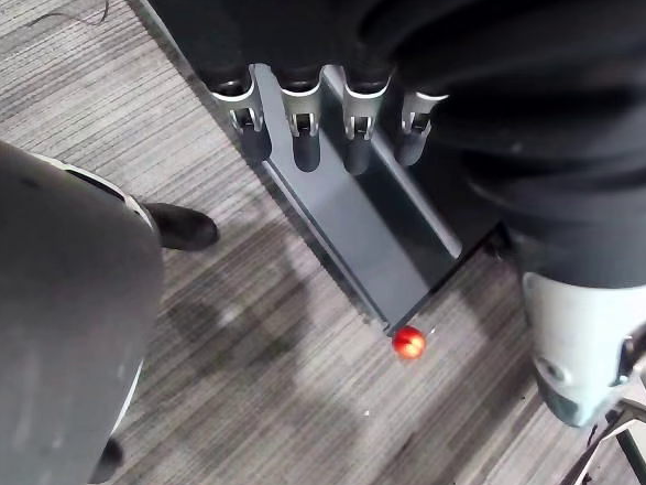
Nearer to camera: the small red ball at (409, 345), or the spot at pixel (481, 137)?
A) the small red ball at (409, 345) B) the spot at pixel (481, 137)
B) the spot at pixel (481, 137)
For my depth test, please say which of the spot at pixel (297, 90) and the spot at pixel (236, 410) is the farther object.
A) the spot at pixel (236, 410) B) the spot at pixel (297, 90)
A) the spot at pixel (236, 410)
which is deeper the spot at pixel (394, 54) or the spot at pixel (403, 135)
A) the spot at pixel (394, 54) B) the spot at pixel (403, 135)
B) the spot at pixel (403, 135)
